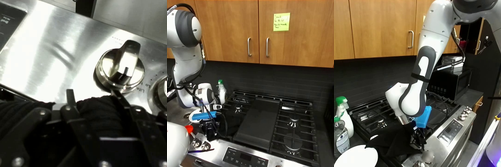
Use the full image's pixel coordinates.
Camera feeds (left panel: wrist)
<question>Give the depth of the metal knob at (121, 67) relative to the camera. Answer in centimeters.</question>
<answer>17.5</answer>
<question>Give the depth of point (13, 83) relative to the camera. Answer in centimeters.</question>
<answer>18.3</answer>
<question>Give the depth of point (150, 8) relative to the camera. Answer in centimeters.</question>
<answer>131.0</answer>
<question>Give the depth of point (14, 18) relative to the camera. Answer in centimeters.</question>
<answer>21.7</answer>
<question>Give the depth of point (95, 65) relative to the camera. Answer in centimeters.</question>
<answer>20.8</answer>
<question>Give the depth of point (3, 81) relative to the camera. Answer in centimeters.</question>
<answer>18.2</answer>
